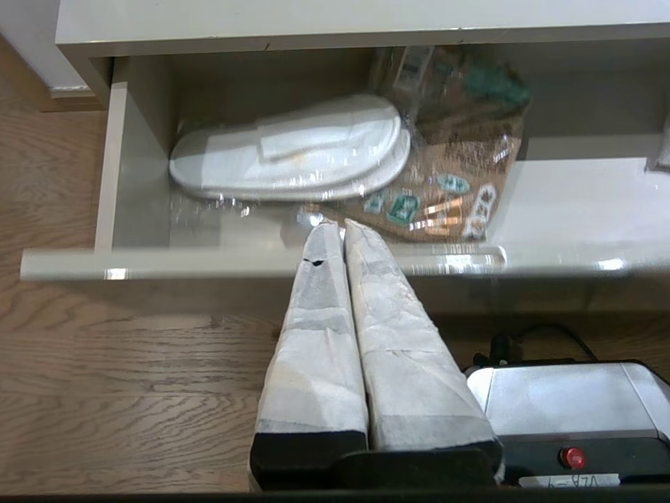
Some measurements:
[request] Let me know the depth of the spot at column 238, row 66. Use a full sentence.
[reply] The spot at column 238, row 66 lies at roughly 538 millimetres from the camera.
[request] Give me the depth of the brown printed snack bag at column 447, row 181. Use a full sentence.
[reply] By my estimate, the brown printed snack bag at column 447, row 181 is 513 millimetres from the camera.
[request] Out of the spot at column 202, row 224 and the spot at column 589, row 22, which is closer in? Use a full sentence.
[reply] Of the two, the spot at column 202, row 224 and the spot at column 589, row 22, the one nearest the camera is the spot at column 589, row 22.
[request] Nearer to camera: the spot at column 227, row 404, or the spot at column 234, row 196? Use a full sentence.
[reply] Looking at the spot at column 227, row 404 and the spot at column 234, row 196, what sits nearer the lens is the spot at column 234, row 196.
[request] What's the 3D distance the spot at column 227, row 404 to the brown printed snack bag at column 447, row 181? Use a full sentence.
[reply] A straight line from the spot at column 227, row 404 to the brown printed snack bag at column 447, row 181 would be 598 millimetres long.
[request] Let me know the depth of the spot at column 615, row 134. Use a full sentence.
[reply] In this image, the depth of the spot at column 615, row 134 is roughly 591 millimetres.
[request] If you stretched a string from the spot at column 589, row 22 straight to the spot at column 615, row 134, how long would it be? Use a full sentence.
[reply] The estimated distance from the spot at column 615, row 134 to the spot at column 589, row 22 is 262 millimetres.
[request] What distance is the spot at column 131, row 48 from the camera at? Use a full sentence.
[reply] The distance between the lens and the spot at column 131, row 48 is 369 millimetres.
